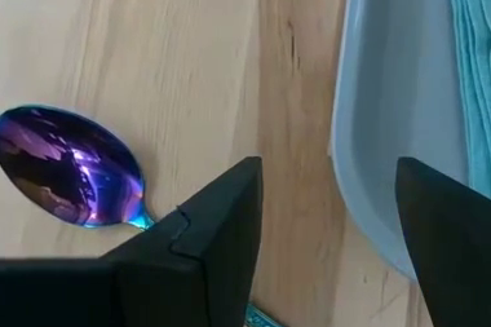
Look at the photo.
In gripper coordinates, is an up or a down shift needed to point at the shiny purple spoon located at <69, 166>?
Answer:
down
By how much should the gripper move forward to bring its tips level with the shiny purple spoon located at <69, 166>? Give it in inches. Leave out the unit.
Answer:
2.1
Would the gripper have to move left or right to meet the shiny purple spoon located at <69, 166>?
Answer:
left
